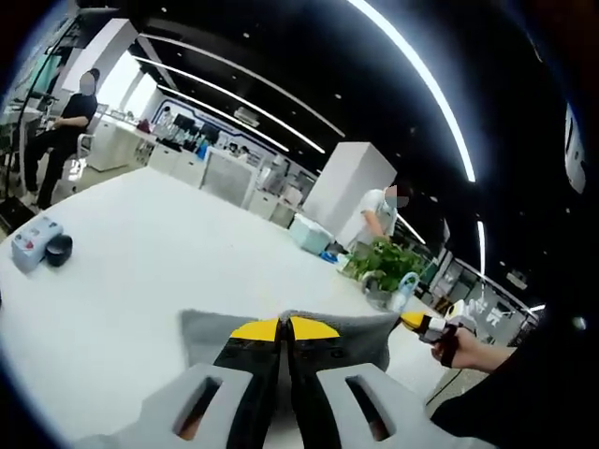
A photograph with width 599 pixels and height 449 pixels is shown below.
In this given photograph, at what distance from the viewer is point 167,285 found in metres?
0.278

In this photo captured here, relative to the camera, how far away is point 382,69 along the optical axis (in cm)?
166.2

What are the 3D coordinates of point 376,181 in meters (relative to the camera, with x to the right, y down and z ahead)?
(1.711, -0.928, 3.657)

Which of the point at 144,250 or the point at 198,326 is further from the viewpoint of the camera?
the point at 144,250

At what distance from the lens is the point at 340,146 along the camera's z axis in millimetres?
4220

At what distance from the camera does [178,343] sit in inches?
7.65

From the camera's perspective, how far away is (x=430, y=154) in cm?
260.6

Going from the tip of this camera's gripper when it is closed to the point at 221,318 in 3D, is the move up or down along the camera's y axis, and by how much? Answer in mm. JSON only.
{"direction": "down", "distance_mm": 97}

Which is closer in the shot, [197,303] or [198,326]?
[198,326]

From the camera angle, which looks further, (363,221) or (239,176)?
(363,221)

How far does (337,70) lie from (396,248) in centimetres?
263.7

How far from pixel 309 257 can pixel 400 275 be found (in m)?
0.445

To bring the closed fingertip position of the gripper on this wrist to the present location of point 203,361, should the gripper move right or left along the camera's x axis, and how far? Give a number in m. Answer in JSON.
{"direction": "left", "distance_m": 0.108}

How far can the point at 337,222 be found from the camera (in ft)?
11.874

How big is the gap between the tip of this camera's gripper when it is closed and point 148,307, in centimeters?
22.9

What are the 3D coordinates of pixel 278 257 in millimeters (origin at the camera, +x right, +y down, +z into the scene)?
(-47, 107, 718)

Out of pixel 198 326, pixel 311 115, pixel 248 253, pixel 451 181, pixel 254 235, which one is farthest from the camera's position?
pixel 311 115

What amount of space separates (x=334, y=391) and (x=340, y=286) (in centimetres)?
77.6

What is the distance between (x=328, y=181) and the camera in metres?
4.024

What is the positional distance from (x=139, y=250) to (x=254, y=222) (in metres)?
0.724

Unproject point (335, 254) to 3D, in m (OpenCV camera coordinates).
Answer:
(0.250, 0.152, 1.104)

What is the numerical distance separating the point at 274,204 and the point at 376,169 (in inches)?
87.07

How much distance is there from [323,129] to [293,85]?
1512 millimetres

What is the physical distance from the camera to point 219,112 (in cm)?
496.7

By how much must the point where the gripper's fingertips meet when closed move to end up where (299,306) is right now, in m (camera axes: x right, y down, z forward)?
(0.021, 0.143, 0.342)

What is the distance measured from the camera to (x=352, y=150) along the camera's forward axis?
3766mm

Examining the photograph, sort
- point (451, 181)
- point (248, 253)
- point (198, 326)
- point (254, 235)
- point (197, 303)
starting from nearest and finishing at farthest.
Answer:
point (198, 326) < point (197, 303) < point (248, 253) < point (254, 235) < point (451, 181)
